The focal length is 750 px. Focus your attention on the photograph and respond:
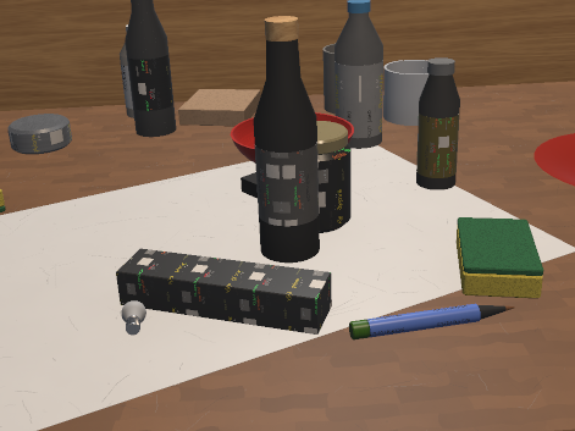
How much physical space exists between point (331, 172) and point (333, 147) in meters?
0.026

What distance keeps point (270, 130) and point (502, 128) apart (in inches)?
19.97

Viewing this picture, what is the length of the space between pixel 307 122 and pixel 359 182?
0.242 meters

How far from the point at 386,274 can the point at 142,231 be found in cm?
27.2

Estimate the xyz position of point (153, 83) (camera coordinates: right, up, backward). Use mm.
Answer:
(-191, 187, -1064)

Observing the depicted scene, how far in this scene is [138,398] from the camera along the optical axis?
22.09 inches

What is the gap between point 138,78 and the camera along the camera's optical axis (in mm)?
1062

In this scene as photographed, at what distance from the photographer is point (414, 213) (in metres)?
0.832

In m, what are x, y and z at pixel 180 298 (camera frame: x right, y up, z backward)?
(-0.093, -0.072, -0.655)

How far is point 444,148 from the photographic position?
0.864 m

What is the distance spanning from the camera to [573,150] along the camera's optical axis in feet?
3.138

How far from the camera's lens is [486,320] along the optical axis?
2.093 ft

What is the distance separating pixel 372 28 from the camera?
0.973 meters

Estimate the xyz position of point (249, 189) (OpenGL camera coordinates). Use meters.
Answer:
(-0.045, 0.030, -0.889)

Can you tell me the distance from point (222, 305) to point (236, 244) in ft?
0.467

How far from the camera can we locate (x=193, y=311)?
0.656 meters

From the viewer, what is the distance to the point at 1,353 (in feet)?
2.030
